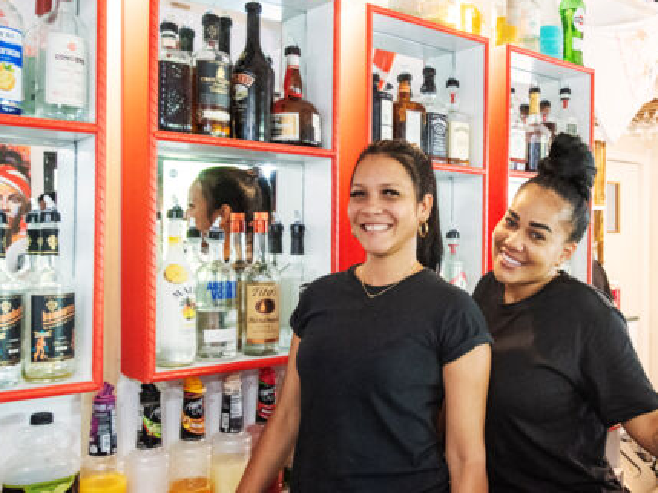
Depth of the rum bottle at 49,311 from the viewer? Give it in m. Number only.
1.67
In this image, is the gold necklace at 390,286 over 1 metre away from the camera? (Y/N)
Y
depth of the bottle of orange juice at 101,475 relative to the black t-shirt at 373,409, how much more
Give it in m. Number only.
0.28
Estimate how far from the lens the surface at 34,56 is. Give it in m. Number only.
1.71
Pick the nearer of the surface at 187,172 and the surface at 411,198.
surface at 411,198
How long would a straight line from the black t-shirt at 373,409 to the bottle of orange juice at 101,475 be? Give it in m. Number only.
0.66
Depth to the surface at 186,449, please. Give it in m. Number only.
1.96
